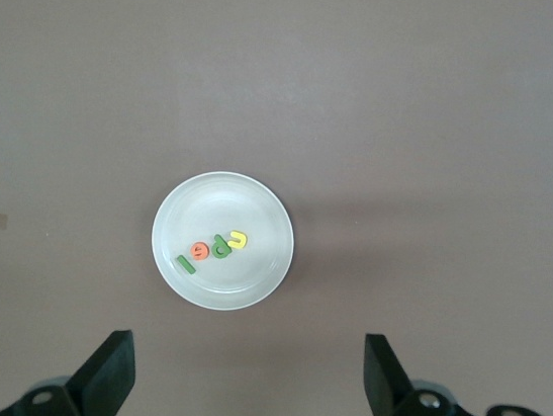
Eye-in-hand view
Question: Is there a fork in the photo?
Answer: No, there isn't.

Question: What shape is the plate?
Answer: Round

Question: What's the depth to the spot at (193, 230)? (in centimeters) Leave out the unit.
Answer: 56.4

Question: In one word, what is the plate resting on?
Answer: Table

